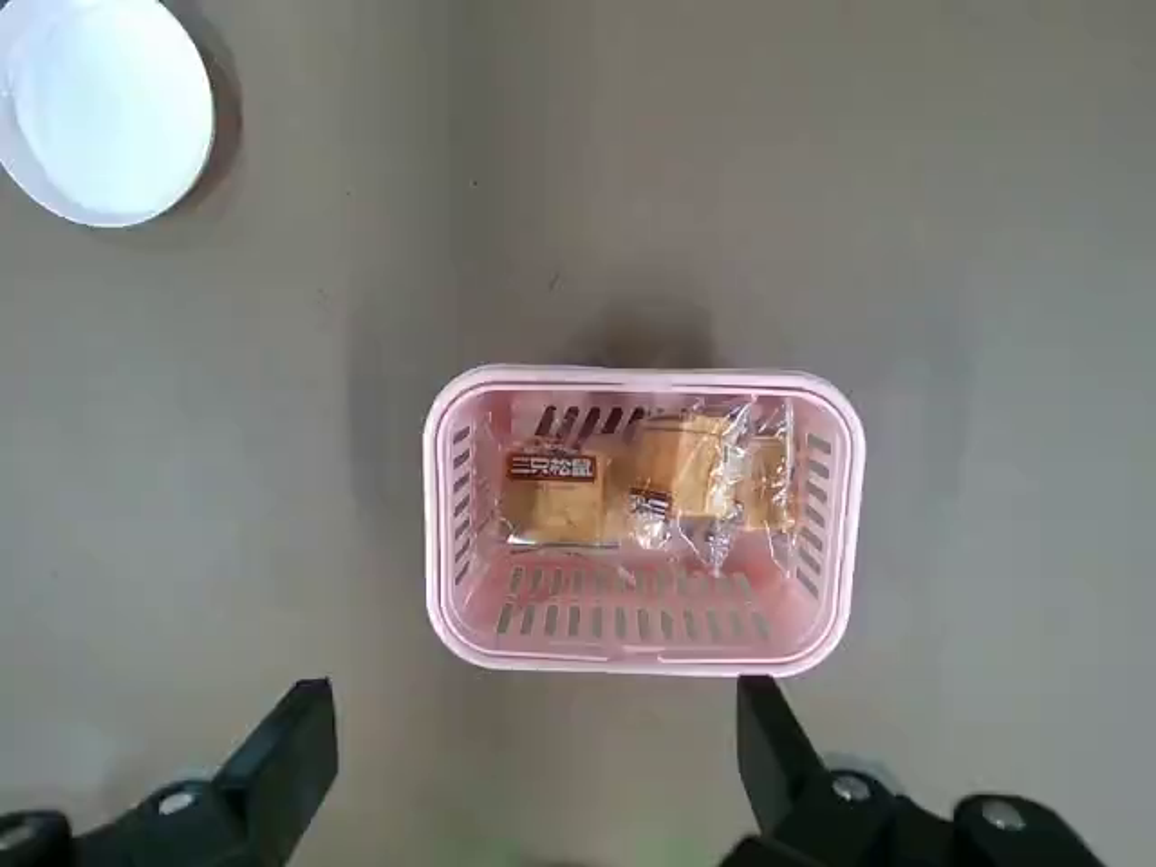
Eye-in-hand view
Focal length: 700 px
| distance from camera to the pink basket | 0.523 m |
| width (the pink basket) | 0.277 m |
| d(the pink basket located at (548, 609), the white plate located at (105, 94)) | 0.535 m |
